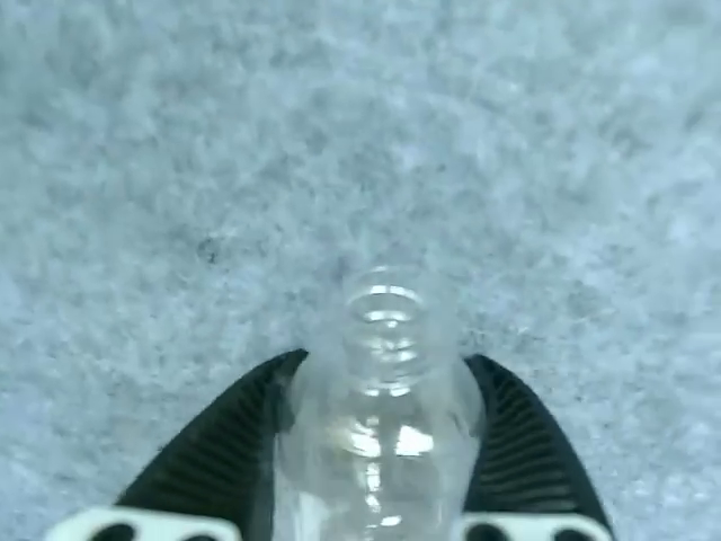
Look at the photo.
From where the picture was taken, the spot at pixel x=234, y=200 is about 103 mm away.
Between the spot at pixel x=90, y=287 and the spot at pixel x=125, y=33, the more distant from the lens is the spot at pixel x=90, y=287.
The estimated distance from the spot at pixel x=671, y=513 to the spot at pixel x=391, y=173 is 121 mm.
Between the spot at pixel x=90, y=287 and the spot at pixel x=125, y=33, the distance is 60 mm.
Between the spot at pixel x=671, y=513 and the spot at pixel x=391, y=173, the one lying at greater depth is the spot at pixel x=671, y=513.
The estimated depth of the spot at pixel x=347, y=197 from the camera is 99 mm.
The distance between the lens and the spot at pixel x=294, y=381 is 111 mm.
